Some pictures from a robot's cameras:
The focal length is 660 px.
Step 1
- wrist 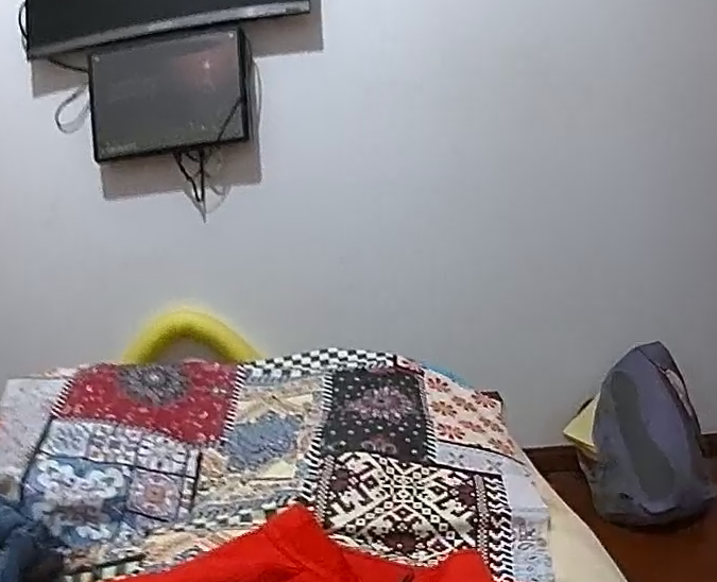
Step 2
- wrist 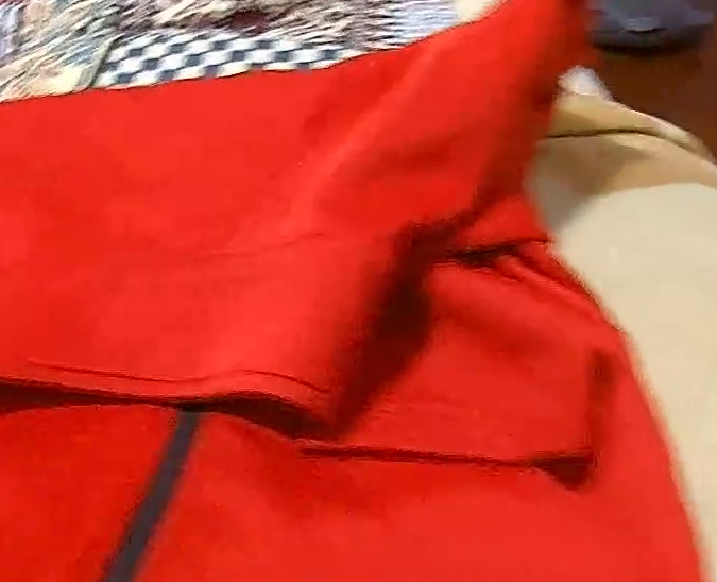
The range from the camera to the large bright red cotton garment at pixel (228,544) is 0.18 m.
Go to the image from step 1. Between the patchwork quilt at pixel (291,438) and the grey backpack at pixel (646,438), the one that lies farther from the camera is the grey backpack.
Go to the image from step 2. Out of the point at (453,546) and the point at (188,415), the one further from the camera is the point at (188,415).
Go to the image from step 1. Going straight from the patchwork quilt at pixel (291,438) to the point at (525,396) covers 1.09 m.
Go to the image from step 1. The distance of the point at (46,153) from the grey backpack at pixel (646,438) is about 1.71 m.
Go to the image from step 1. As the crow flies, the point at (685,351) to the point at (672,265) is 0.27 m.
